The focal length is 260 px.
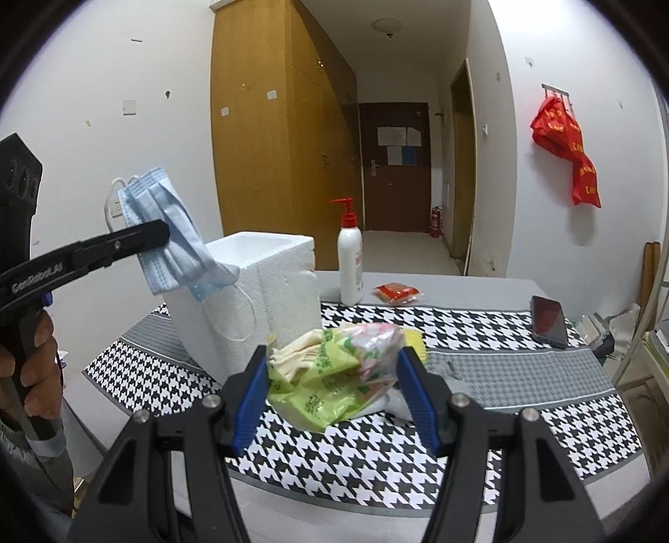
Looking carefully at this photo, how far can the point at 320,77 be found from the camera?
1.611 metres

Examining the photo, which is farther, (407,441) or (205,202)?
(205,202)

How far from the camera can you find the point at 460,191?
238.4 cm

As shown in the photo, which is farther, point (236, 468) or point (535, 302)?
point (535, 302)

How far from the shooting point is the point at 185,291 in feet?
0.811

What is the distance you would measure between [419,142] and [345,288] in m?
3.596

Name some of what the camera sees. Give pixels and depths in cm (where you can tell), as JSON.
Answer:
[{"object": "foam box", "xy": [259, 288], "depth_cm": 27.7}, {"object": "black phone", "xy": [549, 320], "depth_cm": 34.7}, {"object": "mask", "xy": [172, 247], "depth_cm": 14.4}, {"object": "green tissue pack", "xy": [335, 376], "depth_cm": 10.7}, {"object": "houndstooth tablecloth", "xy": [418, 451]}, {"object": "lotion pump bottle", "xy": [350, 263], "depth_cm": 45.0}]

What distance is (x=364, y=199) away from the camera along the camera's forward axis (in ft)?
12.323

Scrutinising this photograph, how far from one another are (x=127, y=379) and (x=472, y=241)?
2261 mm

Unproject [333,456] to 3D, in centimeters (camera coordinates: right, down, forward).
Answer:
(-0.2, 17.3, 21.5)

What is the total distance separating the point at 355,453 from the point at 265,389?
17.9 cm

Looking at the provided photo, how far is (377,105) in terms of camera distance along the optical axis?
120.57 inches

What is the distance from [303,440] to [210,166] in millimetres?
1732

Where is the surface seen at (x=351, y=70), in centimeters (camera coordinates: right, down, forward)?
(21.7, -291.6, 257.9)

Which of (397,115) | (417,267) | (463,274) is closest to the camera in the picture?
(463,274)

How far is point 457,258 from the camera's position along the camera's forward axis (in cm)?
267.9

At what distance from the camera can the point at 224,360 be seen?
258 mm

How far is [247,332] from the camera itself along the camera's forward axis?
0.272 m
